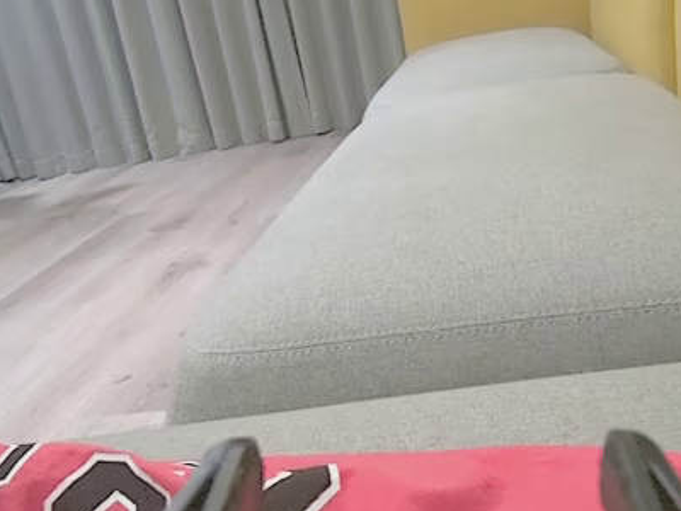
The actual distance between point 482,464 and point 668,84 is close to 146 cm.
Between point 640,227 and point 181,82, the one that lies farther from the camera is point 181,82.
As the crow flies, point 509,334 to point 28,4 is 372 cm.
Looking through the camera, point 509,334 is about 58 cm away.
Measured from the camera, the closer of point 365,506 and point 668,84 is point 365,506.
Of the two, point 28,4 and point 482,464, the farther is point 28,4.
The vector from point 181,82 to point 365,506 has a length of 373 cm.
